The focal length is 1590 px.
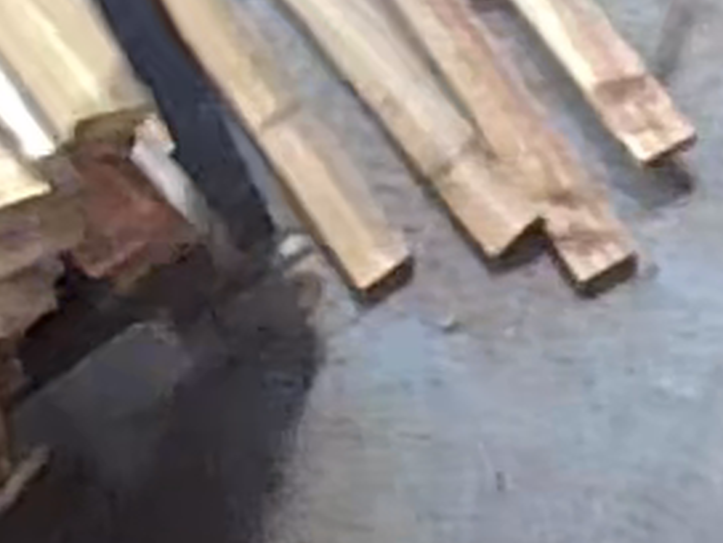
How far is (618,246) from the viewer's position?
47.22 inches

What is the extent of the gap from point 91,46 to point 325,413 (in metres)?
0.41

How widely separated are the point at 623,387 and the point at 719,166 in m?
0.19

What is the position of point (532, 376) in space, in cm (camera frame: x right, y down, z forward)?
(12.7, 7.7, 117.8)

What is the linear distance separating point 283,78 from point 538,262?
0.890 feet

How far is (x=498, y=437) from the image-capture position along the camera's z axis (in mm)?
1161

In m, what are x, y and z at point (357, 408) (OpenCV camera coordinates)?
(-0.002, 0.100, 1.184)

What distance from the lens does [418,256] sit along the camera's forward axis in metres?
1.24

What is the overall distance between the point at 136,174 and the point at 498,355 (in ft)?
1.21

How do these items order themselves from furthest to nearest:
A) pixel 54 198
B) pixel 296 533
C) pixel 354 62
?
pixel 354 62 → pixel 296 533 → pixel 54 198

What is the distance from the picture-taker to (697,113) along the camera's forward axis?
1.23 meters

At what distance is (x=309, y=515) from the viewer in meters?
1.15

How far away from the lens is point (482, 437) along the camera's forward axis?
45.72 inches

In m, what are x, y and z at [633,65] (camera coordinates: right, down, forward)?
(0.214, -0.161, 1.233)

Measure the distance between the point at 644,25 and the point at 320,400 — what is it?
398 mm

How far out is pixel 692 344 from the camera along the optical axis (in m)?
1.17

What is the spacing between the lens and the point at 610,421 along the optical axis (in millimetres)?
1153

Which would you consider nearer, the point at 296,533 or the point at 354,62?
the point at 296,533

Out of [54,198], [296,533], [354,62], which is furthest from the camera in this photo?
[354,62]

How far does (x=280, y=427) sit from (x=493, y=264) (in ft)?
0.67

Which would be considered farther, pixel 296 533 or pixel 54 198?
pixel 296 533

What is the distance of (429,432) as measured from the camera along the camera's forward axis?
116.8 cm
